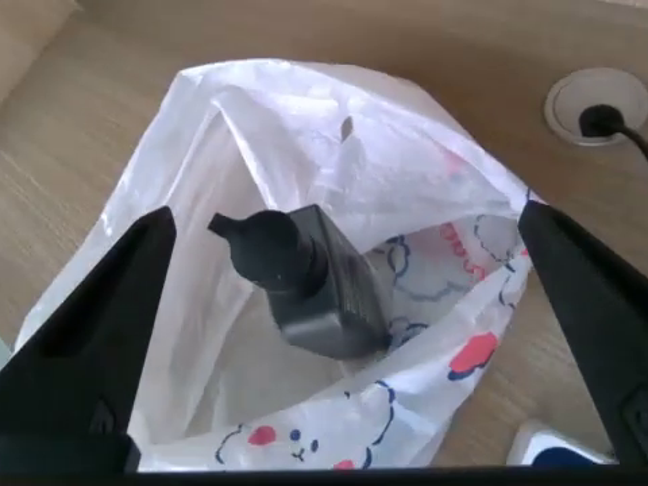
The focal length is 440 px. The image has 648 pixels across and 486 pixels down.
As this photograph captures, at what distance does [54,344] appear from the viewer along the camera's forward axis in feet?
0.249

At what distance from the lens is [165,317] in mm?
309

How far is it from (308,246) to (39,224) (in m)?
0.366

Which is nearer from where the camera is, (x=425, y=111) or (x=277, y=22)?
(x=425, y=111)

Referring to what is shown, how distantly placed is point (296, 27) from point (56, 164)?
0.281 metres

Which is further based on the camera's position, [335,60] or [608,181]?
[335,60]

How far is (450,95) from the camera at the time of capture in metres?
0.328

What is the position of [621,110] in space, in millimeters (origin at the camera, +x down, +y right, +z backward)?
(-84, 189, -283)

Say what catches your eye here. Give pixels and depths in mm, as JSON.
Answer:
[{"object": "round white grommet", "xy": [598, 105], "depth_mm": 288}]

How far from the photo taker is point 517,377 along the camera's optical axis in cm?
24.5

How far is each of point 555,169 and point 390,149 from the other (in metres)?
0.108

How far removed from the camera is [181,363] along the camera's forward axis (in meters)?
0.305

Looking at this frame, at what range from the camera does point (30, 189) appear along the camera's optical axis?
446 mm

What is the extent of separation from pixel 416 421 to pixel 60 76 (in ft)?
1.767

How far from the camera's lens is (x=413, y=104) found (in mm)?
251

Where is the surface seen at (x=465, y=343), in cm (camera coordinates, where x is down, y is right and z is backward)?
(4.6, 6.4, -20.4)

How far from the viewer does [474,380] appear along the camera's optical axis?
0.209m

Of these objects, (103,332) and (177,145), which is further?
(177,145)
